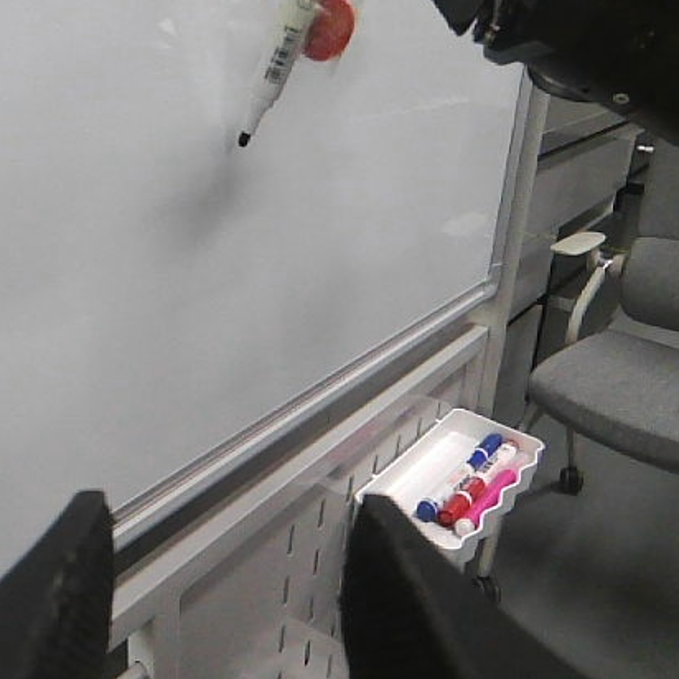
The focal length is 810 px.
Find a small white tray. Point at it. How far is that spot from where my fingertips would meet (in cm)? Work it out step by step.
Where the fingertips would meet: at (232, 548), depth ≈ 11.6 cm
Small white tray: at (452, 440), depth ≈ 73.1 cm
Forward = object depth - fingertip depth = 73.1 - 11.6 = 61.5 cm
Right of the fingertips ≈ 19.5 cm
Down from the fingertips ≈ 7.7 cm
Distance = √(forward² + right² + down²) = √(61.5² + 19.5² + 7.7²) = 65.0 cm
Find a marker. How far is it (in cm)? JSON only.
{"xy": [287, 45], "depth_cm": 33.2}
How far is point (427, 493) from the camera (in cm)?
65.5
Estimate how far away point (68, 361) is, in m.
0.33
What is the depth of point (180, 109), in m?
0.34
